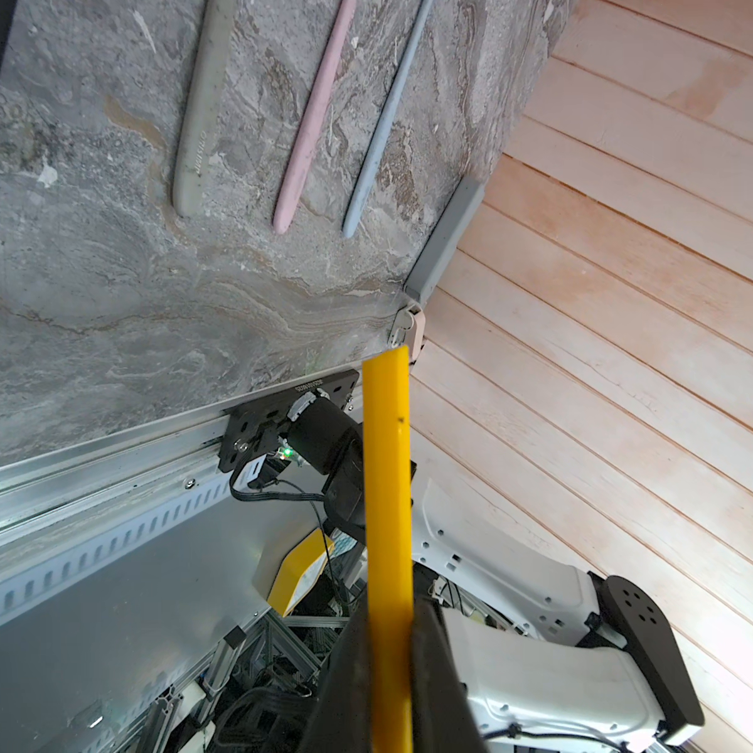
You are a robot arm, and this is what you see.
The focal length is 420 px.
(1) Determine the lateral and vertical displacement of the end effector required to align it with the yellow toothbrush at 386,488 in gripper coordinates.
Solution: 1mm to the left, then 32mm up
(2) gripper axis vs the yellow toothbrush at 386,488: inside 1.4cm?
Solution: No
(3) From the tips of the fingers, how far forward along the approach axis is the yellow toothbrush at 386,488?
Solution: 5mm
